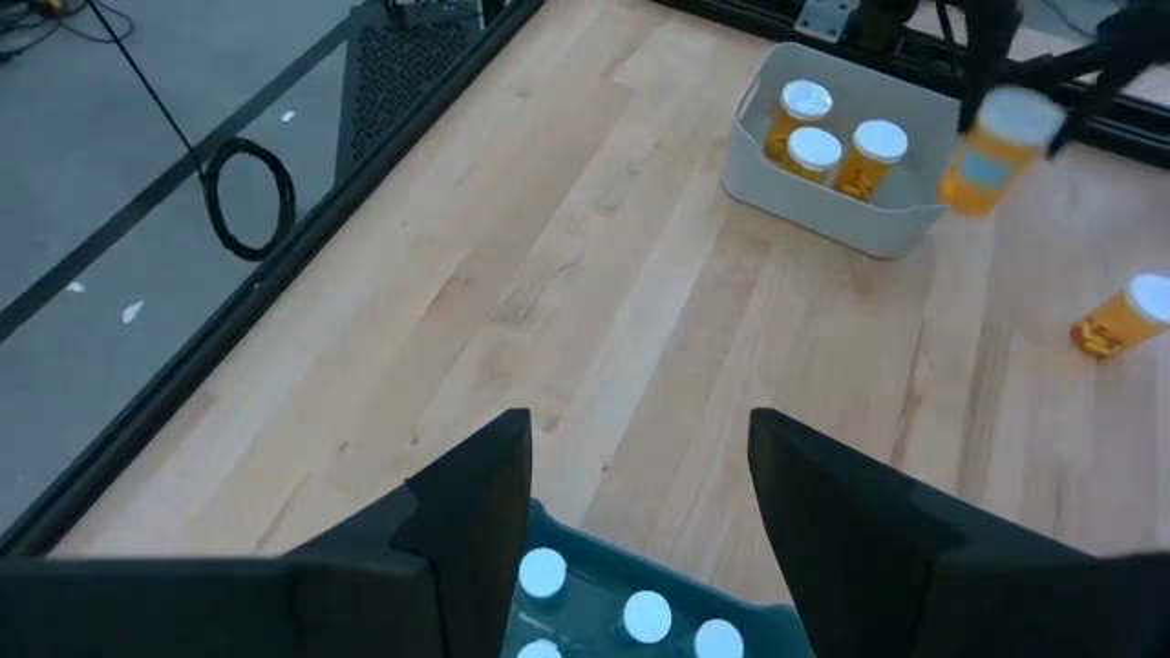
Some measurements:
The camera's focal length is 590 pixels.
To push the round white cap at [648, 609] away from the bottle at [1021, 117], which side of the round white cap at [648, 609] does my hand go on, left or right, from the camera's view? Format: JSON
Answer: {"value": "right"}
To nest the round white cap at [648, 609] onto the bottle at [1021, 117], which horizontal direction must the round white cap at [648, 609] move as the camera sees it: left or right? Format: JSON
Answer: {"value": "right"}
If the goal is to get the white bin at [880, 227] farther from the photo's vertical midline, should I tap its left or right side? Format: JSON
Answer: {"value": "left"}
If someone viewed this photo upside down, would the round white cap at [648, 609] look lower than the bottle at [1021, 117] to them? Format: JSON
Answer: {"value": "no"}
